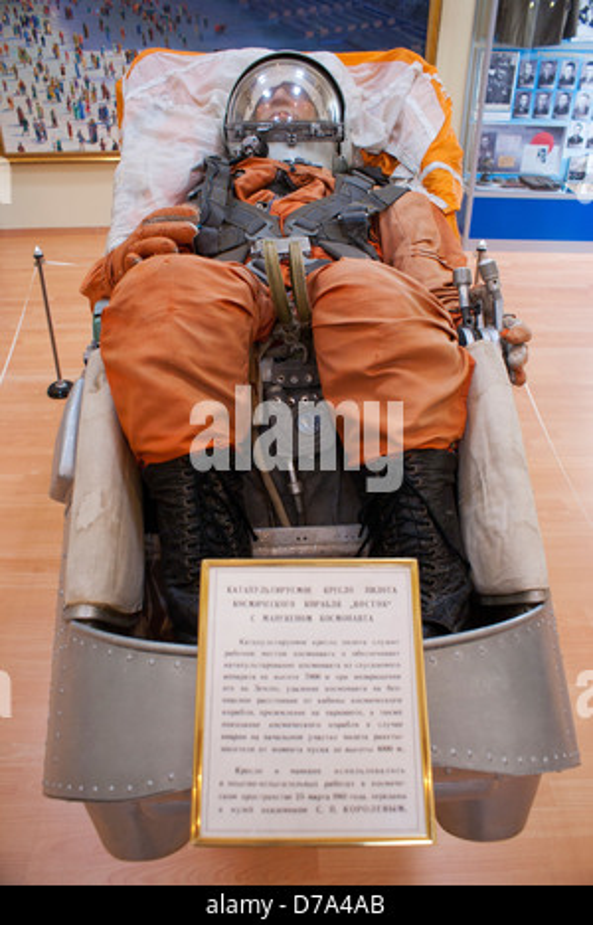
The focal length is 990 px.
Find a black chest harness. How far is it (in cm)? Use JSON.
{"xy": [307, 220], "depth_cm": 203.9}
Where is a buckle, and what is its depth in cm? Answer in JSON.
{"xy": [281, 246], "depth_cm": 189.9}
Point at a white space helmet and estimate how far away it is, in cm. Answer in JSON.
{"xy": [285, 111], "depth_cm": 239.0}
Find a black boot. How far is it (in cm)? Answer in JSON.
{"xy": [194, 532], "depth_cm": 152.3}
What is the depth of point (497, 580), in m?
1.475
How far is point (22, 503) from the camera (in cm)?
226.6
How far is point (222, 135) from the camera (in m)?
2.474
